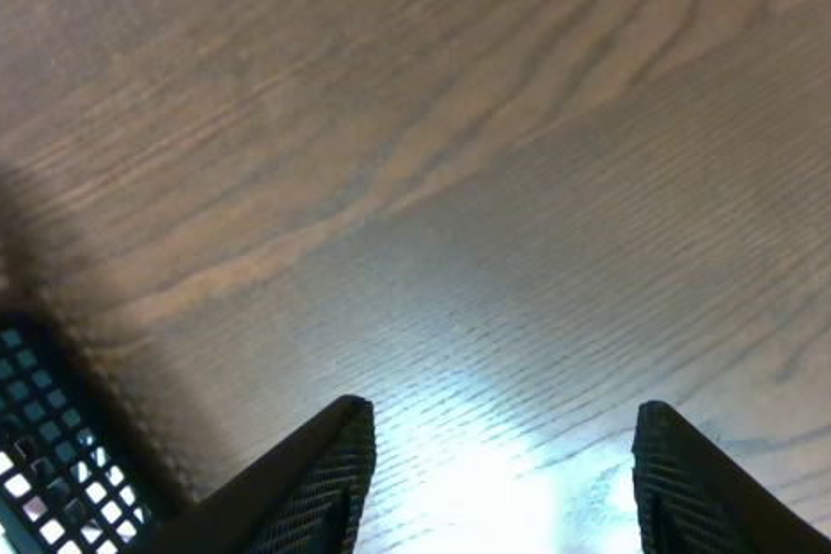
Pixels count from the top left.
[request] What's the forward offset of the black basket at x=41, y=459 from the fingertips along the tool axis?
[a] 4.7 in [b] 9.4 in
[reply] [a]
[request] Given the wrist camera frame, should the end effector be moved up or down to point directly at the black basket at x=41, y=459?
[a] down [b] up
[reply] [a]
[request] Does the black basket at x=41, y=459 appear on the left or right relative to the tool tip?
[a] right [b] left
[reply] [b]
